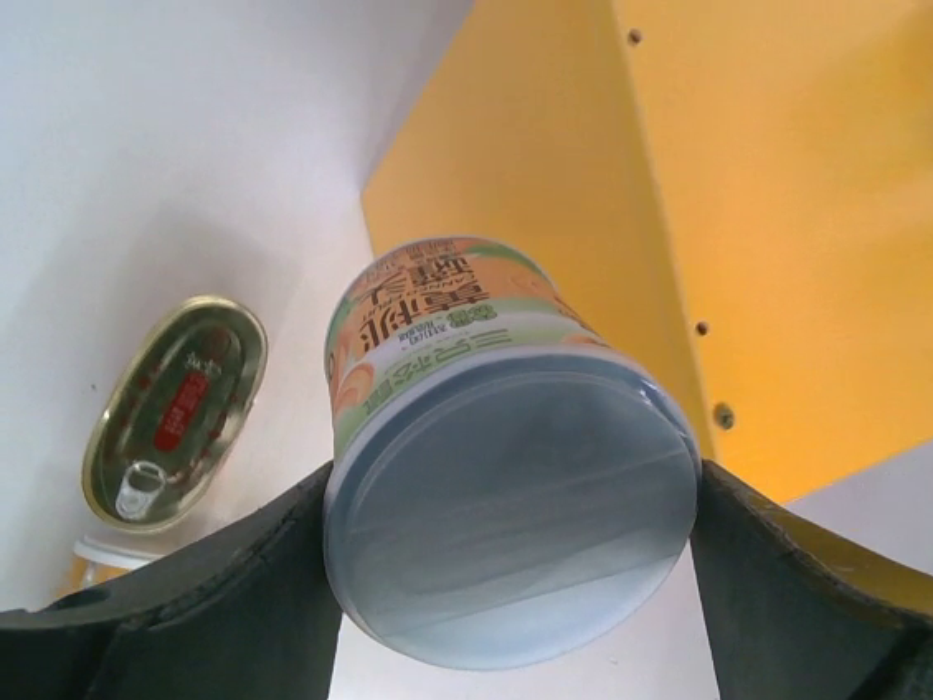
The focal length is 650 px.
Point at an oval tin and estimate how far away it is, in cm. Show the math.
Position in the image: (174, 416)
Opposite edges: (113, 524), (235, 304)
Apparent size = √((235 − 113)² + (524 − 304)²) = 252 px
Actual size ≈ 14.5 cm
Distance = focal length × actual size / apparent size = 650 × 14.5 / 252 = 37.4 cm
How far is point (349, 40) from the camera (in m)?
0.532
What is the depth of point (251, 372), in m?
0.400
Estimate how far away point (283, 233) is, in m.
0.497
